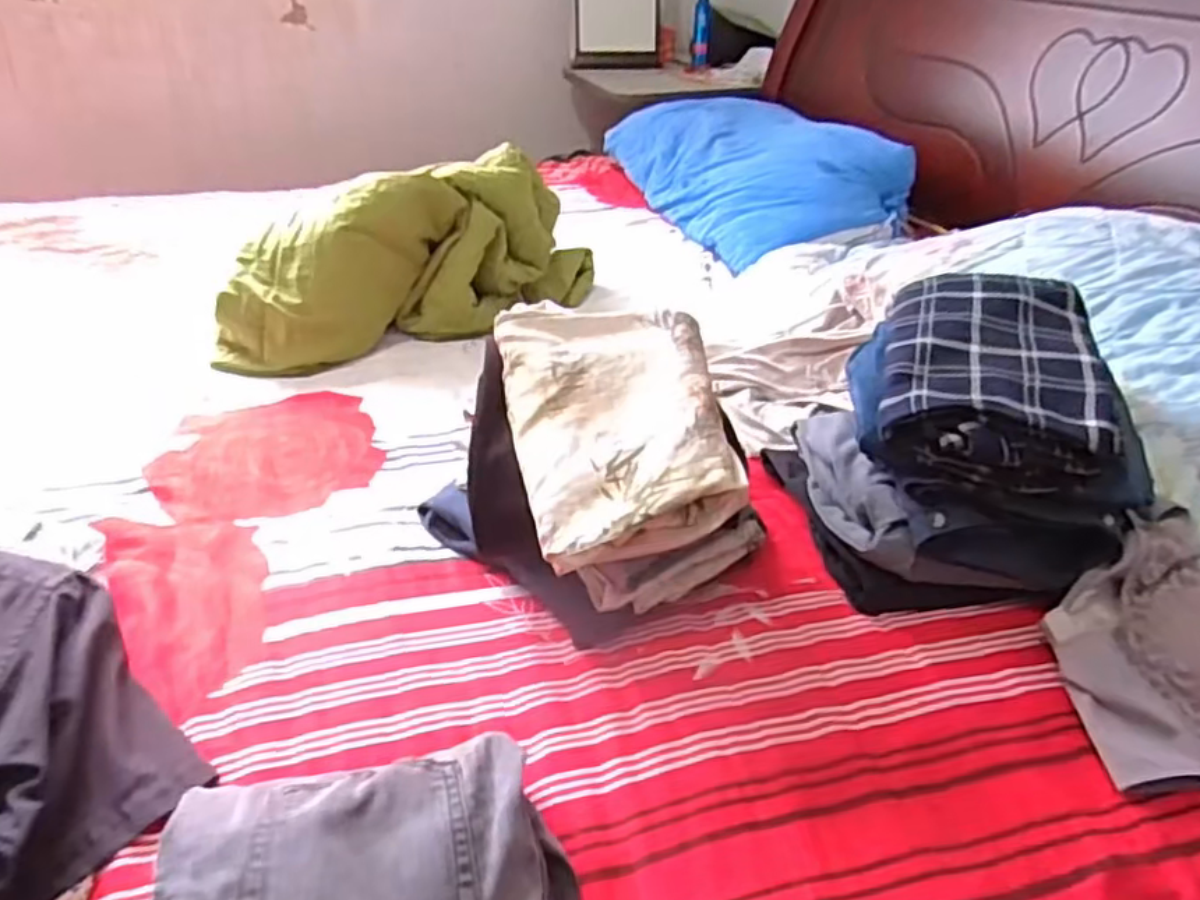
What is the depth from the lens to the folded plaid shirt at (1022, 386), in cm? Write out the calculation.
Edge pixels: (876, 421), (1133, 423)
True size across the line of sight ≈ 23.0 cm
Size in the image = √((1133 - 876)² + (423 - 421)²) = 257 px
Focal length ≈ 830 px
Depth = focal length · true size / size in the image = 830 · 23.0 / 257 = 74.3 cm
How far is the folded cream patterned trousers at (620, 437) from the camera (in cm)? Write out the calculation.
Edge pixels: (547, 303), (615, 560)
True size across the line of sight ≈ 22.6 cm
Size in the image = √((615 - 547)² + (560 - 303)²) = 266 px
Depth = focal length · true size / size in the image = 830 · 22.6 / 266 = 70.5 cm
